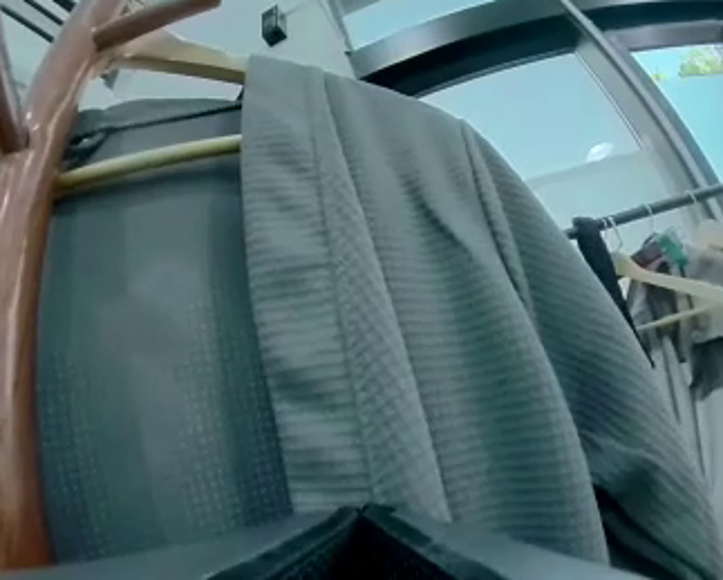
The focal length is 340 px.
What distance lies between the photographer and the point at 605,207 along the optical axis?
968 mm

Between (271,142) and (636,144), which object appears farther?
(636,144)

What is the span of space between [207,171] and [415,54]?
1.45 metres

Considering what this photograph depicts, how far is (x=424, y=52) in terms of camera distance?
4.106 feet

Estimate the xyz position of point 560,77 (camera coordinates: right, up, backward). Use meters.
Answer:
(0.811, 0.902, -1.191)

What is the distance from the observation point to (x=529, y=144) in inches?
45.04

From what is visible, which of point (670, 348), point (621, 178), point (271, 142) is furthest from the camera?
point (621, 178)

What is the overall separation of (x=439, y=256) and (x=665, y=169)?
4.245ft

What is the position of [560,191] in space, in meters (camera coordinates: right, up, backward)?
(0.666, 0.346, -1.041)

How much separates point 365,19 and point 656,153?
1.41 metres

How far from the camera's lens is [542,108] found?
1.17 meters

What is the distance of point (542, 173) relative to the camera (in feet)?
3.57

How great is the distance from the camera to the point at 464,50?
125.0 centimetres

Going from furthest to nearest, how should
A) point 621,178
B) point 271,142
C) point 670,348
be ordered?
point 621,178, point 670,348, point 271,142

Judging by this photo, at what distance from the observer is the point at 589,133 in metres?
1.08

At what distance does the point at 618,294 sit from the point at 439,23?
137.3 cm

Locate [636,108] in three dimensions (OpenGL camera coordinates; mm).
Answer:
(963, 674, -951)

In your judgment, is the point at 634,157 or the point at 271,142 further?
the point at 634,157

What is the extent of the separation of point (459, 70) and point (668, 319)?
4.257 ft

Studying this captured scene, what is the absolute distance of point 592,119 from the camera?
1094 millimetres

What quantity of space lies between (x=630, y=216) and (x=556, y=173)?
0.58m

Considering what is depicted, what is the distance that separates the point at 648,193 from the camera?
36.56 inches
